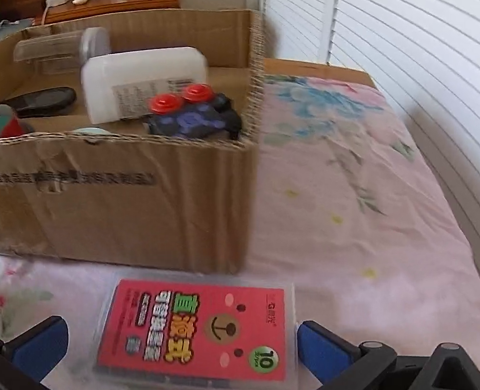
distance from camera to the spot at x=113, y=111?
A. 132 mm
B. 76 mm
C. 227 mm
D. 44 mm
C
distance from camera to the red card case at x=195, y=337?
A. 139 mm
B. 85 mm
A
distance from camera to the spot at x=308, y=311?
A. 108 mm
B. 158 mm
B
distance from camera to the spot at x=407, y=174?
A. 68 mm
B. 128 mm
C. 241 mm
C
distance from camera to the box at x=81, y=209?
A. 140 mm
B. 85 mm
A
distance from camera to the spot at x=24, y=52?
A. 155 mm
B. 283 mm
B
